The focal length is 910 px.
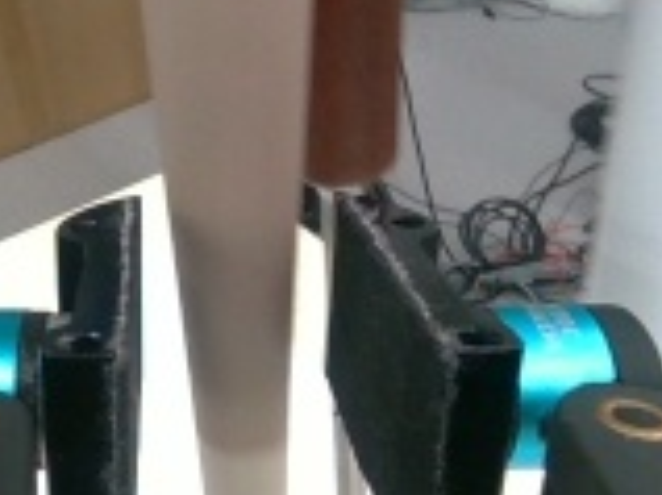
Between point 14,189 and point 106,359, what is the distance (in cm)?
188.2

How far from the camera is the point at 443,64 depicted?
2.27 meters

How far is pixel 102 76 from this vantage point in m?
2.03

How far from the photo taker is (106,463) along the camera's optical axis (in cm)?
7.5

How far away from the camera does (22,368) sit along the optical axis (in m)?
0.08

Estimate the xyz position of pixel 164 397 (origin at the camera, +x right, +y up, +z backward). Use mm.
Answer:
(-96, -86, -512)

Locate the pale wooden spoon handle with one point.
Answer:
[231, 155]

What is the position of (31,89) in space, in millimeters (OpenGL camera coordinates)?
(-659, 351, -1916)

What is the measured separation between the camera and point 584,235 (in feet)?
5.61

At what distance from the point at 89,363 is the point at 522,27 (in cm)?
245.3

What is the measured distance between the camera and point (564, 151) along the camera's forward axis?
1952 mm

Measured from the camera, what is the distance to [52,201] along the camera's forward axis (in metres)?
1.80

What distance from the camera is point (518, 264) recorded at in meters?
1.58
